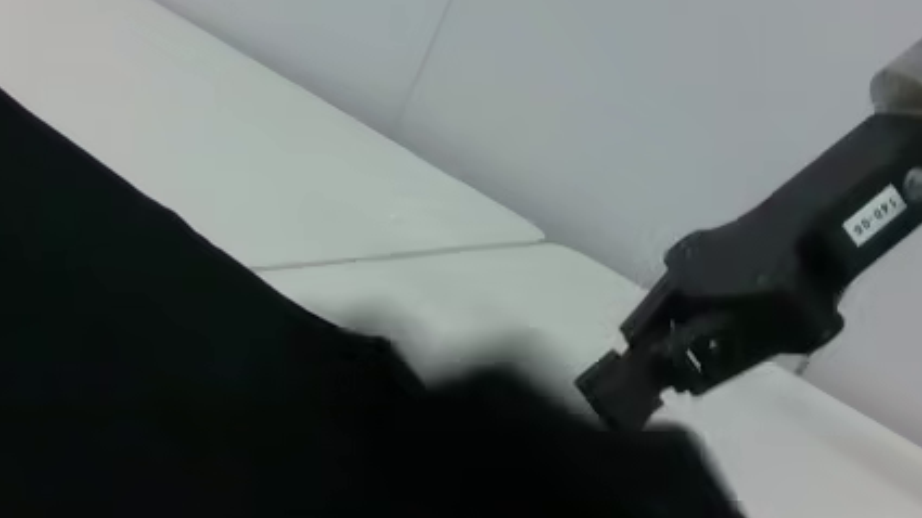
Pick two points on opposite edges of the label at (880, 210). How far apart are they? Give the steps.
True span ≈ 2.3 cm
Edges: (851, 236), (899, 195)
Span in the image = √((899 - 851)² + (236 - 195)²) = 63 px
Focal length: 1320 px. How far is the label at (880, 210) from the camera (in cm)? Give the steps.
Distance from the camera = focal length · true span / span in the image = 1320 · 2.3 / 63 = 48.2 cm
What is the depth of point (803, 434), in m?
0.80
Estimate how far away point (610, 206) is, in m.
0.98
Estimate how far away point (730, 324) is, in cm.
49.7
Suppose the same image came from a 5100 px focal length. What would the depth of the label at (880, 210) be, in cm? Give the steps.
Distance from the camera = focal length · true span / span in the image = 5100 · 2.3 / 63 = 186.2 cm
